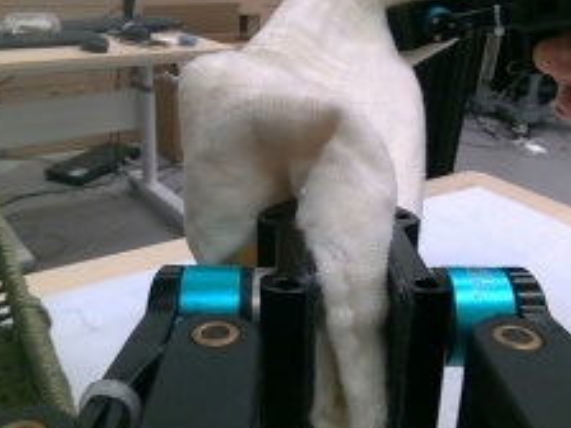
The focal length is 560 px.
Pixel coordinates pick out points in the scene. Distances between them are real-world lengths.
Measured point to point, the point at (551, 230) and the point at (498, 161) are 2.52 meters apart.
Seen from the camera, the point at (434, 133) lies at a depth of 1.59 meters.
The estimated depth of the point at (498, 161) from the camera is 2.99 meters.
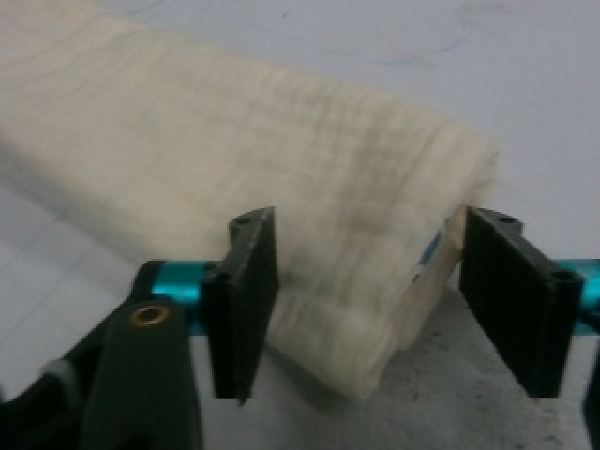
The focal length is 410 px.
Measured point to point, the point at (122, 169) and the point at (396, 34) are 0.12 meters apart.
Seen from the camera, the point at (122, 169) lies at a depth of 0.11 meters.
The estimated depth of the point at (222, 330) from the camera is 0.06 meters.
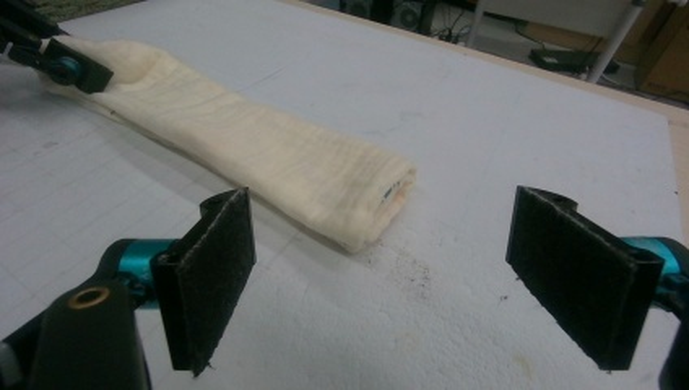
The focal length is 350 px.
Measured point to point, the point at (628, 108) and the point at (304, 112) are 0.30 meters apart.
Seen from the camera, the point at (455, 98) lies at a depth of 0.32 meters.
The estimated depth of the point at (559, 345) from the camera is 0.16 meters.
